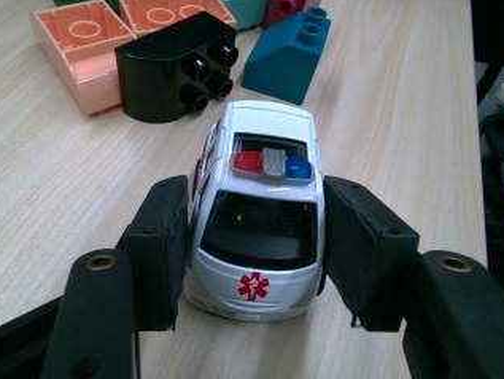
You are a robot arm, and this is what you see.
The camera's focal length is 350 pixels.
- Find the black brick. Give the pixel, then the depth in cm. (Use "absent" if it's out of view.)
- [175, 64], 13.0 centimeters
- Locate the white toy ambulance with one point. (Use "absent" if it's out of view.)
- [259, 228]
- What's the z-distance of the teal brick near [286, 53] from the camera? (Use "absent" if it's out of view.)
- roughly 15.2 centimeters
